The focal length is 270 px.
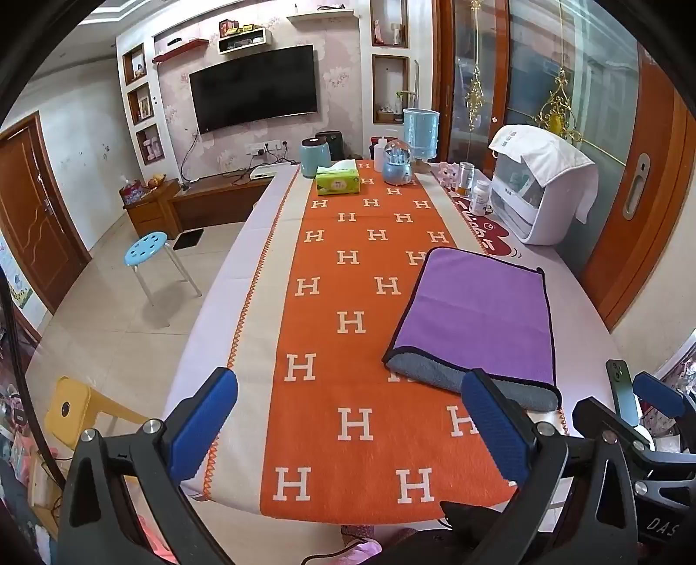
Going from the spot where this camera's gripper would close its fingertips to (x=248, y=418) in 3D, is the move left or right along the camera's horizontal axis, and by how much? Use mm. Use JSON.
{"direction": "left", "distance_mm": 136}

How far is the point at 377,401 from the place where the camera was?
0.344 meters

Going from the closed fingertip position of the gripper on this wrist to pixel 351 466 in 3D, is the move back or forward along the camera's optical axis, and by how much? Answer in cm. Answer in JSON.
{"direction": "forward", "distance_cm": 15.0}

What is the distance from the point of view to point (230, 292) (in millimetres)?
505

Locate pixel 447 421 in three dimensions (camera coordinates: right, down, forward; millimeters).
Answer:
(136, 172, 313)

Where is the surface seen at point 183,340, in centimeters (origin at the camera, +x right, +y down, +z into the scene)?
(-96.8, 27.2, 136.1)

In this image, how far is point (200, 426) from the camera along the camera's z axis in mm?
76

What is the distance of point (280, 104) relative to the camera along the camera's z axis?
1772mm

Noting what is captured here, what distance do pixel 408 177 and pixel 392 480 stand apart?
84.1 centimetres

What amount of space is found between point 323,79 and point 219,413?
240.7 cm

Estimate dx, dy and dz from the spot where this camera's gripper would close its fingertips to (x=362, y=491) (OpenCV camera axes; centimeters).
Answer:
(1.9, 20.2, 12.6)

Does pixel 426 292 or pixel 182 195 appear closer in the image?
pixel 426 292

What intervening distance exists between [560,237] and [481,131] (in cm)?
82.4

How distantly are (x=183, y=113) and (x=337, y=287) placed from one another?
2.540 meters

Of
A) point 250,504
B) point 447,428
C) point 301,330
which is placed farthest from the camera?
point 301,330

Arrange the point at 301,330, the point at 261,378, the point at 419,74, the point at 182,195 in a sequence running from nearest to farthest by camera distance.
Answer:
the point at 261,378 → the point at 301,330 → the point at 419,74 → the point at 182,195

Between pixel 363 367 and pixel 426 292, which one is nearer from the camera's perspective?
pixel 363 367

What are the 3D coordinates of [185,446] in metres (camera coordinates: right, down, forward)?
(-0.051, 0.048, 0.063)

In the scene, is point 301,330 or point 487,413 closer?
point 487,413

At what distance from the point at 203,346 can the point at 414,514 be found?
414 millimetres

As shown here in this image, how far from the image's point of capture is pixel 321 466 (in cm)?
28.0

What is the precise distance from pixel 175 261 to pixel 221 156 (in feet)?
4.180

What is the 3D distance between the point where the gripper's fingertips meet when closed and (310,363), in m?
0.273

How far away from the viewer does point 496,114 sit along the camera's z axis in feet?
2.517

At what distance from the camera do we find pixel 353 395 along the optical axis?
1.154ft

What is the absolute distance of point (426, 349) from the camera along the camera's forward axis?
394mm

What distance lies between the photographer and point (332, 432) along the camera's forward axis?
31.5 cm
